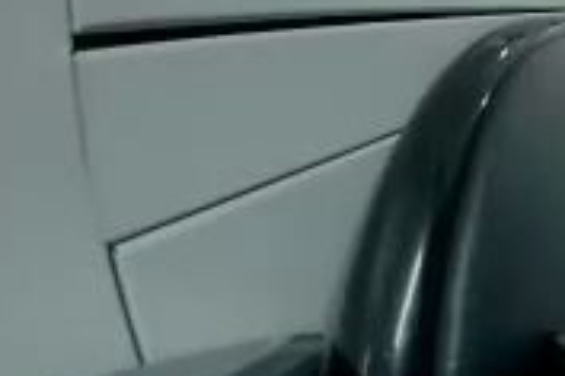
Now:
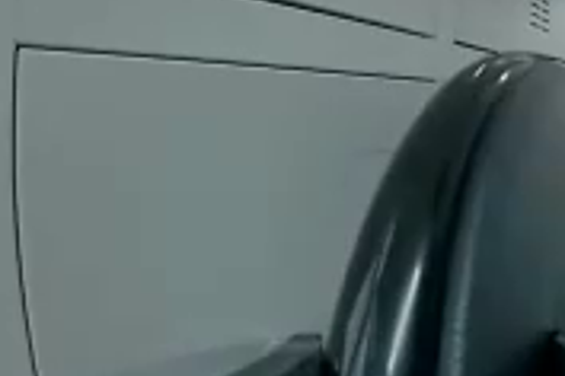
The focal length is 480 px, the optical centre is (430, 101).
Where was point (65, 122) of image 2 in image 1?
[224, 324]
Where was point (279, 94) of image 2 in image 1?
hidden
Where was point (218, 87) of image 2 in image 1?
hidden
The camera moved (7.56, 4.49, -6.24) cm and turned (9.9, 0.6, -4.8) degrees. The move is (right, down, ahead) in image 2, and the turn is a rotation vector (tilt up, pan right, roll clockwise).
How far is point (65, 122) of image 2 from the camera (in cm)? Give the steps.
Match in image 1: (224, 324)
Lens distortion: too large to triangulate
Depth by eye ≈ 13.5 cm
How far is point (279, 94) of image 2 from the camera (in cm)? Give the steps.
Match in image 1: hidden, so can't triangulate
Depth by eye ≈ 21.8 cm
